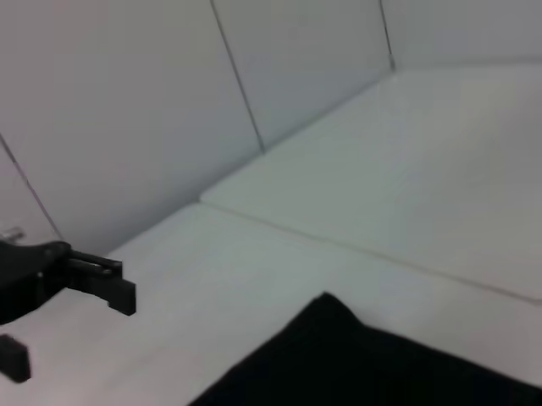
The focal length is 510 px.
farther from camera: the spot at pixel (53, 36) or the spot at pixel (329, 341)? the spot at pixel (53, 36)
Would you say the spot at pixel (411, 282) or the spot at pixel (257, 124) is farther from the camera? the spot at pixel (257, 124)
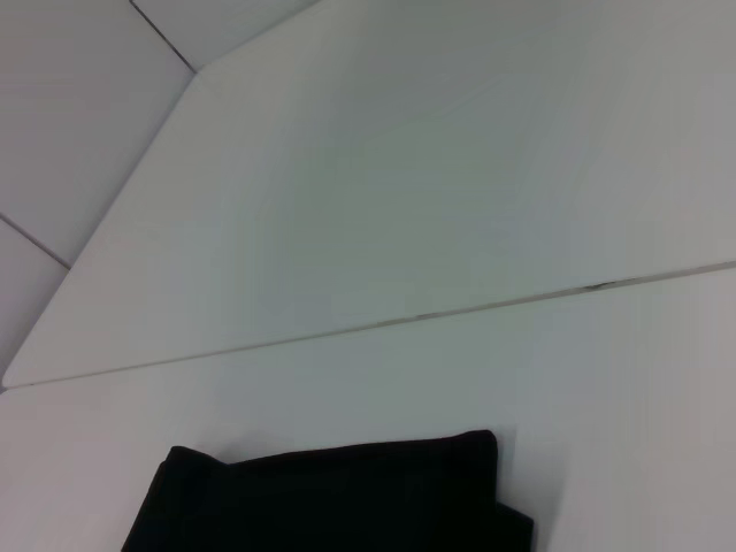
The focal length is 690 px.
farther from camera: the spot at pixel (389, 224) or the spot at pixel (215, 135)? the spot at pixel (215, 135)
Would you say the spot at pixel (625, 22) or the spot at pixel (43, 176) is farther from the camera? the spot at pixel (43, 176)
